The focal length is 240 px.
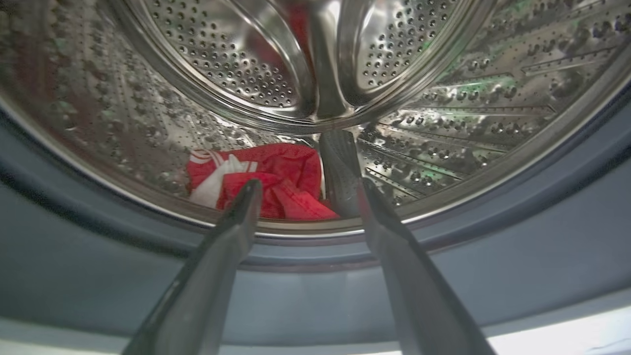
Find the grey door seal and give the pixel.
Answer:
(492, 246)

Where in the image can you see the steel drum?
[236, 59]

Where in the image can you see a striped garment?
(276, 173)

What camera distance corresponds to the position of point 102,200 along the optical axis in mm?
130

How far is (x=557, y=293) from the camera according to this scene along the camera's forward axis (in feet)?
0.425

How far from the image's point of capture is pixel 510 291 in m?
0.144

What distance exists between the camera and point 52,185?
11.6cm

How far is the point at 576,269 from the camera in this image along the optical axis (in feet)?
0.419
